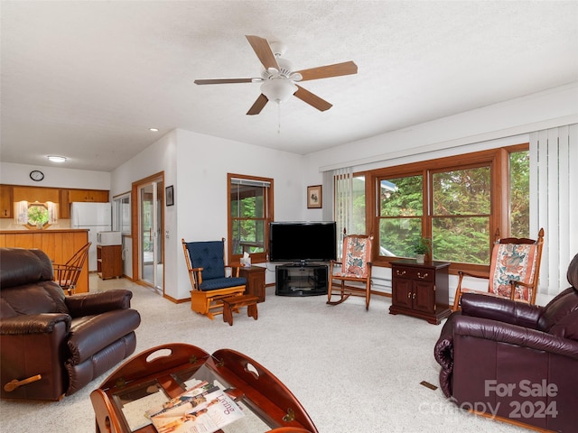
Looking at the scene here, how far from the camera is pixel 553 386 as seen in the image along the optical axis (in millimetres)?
1701

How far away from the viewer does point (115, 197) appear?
7.68 metres

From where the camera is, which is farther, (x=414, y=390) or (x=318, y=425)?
(x=414, y=390)

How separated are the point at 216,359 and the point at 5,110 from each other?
426cm

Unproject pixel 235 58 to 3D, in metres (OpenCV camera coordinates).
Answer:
(-0.47, -1.38, 2.62)

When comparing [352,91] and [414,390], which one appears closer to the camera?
[414,390]

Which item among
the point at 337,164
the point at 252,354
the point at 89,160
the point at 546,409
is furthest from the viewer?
the point at 89,160

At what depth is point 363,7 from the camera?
2023mm

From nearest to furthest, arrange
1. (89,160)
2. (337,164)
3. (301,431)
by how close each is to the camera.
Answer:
(301,431), (337,164), (89,160)

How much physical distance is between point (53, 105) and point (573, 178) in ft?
19.5

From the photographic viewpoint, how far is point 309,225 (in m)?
5.30

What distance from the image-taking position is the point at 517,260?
3.25 metres

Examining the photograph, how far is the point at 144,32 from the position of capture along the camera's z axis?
88.5 inches

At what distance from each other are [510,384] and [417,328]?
5.66 feet

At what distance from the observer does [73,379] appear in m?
2.05

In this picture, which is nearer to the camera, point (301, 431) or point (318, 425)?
point (301, 431)

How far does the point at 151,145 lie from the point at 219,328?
371cm

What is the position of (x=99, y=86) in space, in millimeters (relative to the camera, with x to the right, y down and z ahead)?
(-1967, -1357, 3125)

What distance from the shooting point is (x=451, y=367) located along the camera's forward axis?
2.02 meters

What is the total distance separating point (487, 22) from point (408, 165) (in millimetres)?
2600

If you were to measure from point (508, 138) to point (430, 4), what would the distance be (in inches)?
95.9

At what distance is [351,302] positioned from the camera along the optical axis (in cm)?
466

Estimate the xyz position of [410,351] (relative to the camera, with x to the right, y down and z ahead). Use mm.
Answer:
(1158, 1287, 2865)
